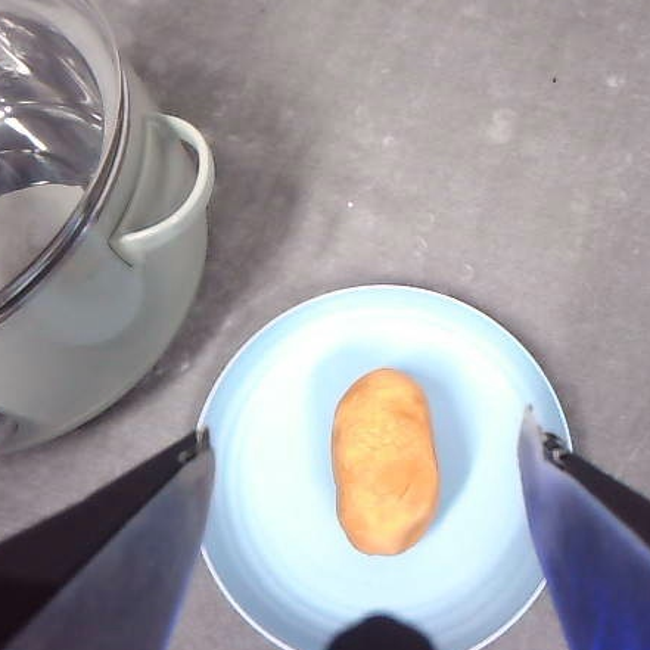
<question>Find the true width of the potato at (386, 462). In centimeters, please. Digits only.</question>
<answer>4.9</answer>
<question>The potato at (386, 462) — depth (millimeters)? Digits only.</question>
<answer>310</answer>
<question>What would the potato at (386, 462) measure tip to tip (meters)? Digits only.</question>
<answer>0.089</answer>
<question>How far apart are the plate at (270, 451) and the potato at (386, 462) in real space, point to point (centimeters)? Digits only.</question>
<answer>8.6</answer>
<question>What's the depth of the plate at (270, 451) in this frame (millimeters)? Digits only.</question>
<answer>368</answer>
